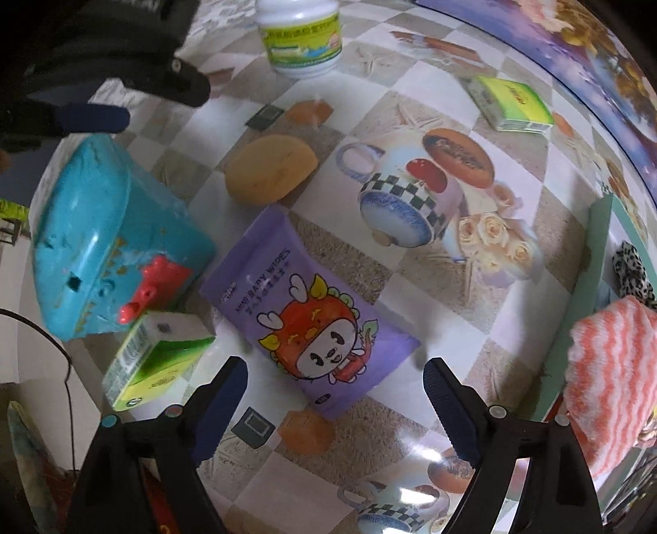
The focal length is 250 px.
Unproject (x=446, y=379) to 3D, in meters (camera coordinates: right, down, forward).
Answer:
(0.045, 0.036, 0.088)

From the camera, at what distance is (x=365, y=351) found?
0.368 feet

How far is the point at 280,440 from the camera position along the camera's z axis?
0.409ft

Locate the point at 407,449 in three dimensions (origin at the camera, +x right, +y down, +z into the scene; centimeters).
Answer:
(4.3, 9.2, 11.9)

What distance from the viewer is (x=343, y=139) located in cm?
13.7

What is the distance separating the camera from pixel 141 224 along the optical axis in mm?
71

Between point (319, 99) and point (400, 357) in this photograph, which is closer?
point (400, 357)

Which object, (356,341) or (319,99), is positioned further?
(319,99)

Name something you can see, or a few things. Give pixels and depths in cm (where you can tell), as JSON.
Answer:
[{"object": "pink-and-white striped cloth", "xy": [608, 370]}, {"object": "green tray", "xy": [591, 263]}, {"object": "round tan sponge", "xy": [271, 169], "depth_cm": 11.2}, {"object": "small green carton", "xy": [156, 362], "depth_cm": 9.3}, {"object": "teal toy", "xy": [107, 230]}]

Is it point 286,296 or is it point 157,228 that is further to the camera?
point 286,296

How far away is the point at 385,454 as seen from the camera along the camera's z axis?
0.393 ft

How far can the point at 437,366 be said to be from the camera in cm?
9.8

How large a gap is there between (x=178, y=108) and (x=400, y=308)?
249 millimetres

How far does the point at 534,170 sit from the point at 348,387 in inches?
7.68

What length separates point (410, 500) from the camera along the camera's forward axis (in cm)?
11.5

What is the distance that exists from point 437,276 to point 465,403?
72 millimetres

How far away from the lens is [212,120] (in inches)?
5.80

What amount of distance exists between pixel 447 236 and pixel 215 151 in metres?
0.162
